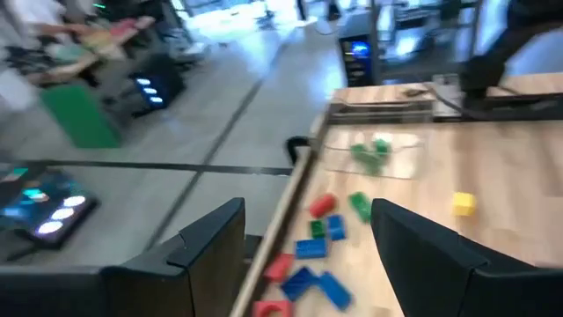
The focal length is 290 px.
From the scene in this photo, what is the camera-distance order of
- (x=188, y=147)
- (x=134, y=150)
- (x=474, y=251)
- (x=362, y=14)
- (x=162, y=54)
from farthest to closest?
(x=162, y=54) > (x=134, y=150) > (x=188, y=147) > (x=362, y=14) > (x=474, y=251)

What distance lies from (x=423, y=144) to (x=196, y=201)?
175.3cm

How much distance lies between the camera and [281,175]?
2003 mm

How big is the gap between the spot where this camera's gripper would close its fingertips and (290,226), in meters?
0.525

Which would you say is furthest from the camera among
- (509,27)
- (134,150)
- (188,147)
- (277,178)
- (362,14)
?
(134,150)

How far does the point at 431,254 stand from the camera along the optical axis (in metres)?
0.069

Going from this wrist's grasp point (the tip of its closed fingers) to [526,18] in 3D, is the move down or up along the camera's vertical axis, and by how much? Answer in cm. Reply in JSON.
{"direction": "up", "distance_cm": 20.8}

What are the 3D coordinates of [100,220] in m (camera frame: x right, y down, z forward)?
(-1.485, 0.482, 2.287)

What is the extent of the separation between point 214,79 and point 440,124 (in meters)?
3.330

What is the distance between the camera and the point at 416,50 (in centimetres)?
216.6

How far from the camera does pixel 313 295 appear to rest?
19.71 inches

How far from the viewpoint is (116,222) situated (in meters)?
2.207

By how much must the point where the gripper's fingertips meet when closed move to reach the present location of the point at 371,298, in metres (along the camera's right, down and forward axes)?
(0.135, 0.208, 0.358)

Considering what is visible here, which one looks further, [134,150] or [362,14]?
[134,150]

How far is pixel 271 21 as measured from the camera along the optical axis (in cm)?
447.6

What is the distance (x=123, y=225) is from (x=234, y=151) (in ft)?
3.346

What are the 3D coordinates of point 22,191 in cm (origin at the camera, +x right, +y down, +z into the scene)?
(-190.1, 22.2, 204.6)

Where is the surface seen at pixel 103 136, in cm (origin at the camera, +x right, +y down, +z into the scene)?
(-198.7, -27.4, 310.7)

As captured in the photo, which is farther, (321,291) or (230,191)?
(230,191)

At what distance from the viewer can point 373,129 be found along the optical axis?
0.764m

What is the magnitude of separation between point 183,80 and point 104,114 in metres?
1.180

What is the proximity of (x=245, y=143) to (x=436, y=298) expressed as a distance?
237.8 cm

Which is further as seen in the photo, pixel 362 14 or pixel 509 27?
pixel 362 14

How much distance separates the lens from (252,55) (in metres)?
3.808

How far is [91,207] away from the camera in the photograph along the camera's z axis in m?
2.415

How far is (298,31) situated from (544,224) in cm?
402.3

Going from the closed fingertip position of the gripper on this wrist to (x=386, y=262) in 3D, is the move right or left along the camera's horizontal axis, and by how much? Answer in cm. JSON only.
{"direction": "right", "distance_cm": 2.4}
